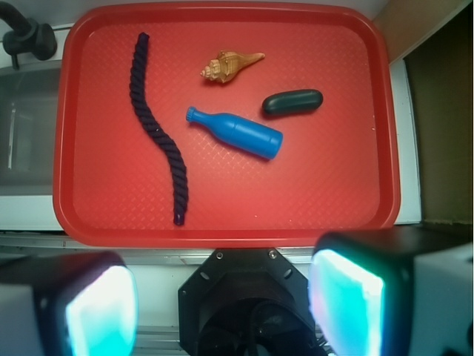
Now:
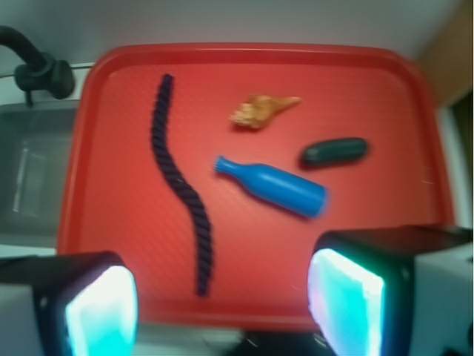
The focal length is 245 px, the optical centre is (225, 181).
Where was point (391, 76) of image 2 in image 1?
[350, 33]
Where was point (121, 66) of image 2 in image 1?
[99, 26]
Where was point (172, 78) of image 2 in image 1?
[148, 36]
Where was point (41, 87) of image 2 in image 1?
[26, 50]
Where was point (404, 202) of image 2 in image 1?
[353, 146]
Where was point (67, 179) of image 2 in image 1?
[57, 132]
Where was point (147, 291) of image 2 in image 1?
[134, 224]
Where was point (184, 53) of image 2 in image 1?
[157, 12]
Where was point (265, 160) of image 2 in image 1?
[232, 111]
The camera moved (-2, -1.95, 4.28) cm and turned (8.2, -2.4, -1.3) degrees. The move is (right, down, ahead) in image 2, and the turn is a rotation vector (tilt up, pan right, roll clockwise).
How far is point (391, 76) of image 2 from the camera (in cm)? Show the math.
Match in image 1: (350, 33)
Lens distortion: too large to triangulate
Estimated depth: about 28.3 cm
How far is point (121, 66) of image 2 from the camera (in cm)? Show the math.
Match in image 1: (99, 26)
Lens distortion: too large to triangulate
Estimated depth: about 29.1 cm
